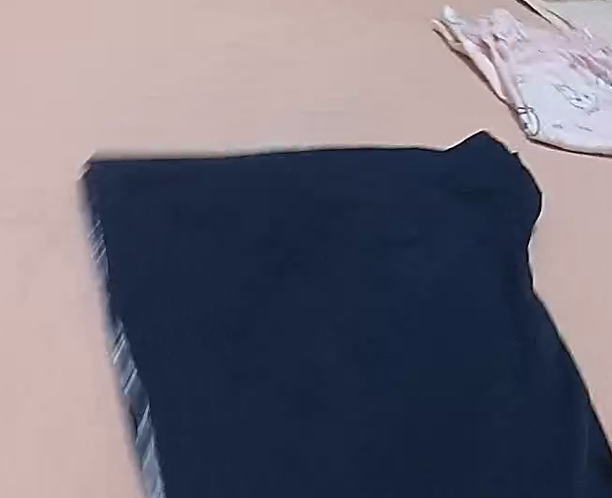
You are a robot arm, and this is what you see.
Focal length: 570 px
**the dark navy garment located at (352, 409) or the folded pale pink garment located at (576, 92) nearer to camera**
the dark navy garment

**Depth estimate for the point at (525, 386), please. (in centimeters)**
25.7 centimeters

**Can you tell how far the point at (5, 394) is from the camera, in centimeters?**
19.9 centimeters

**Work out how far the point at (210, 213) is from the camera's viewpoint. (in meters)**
0.287 meters

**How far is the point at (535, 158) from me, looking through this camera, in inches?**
16.6 inches

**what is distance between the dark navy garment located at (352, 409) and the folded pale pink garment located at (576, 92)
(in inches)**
17.5 inches

